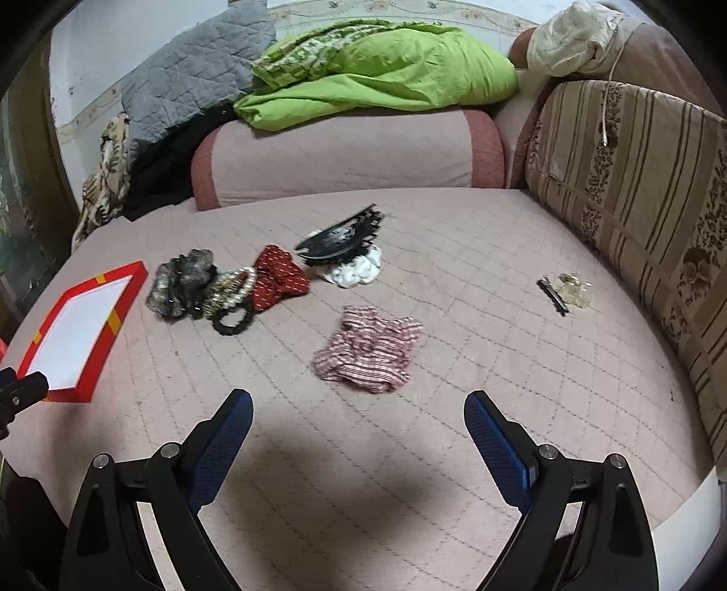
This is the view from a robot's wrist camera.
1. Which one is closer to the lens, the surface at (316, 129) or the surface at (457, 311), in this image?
The surface at (457, 311)
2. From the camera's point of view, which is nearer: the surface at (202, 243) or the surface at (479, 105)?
The surface at (202, 243)
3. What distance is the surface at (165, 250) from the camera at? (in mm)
Roughly 447 millimetres
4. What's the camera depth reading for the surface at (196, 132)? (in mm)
Roughly 555 millimetres
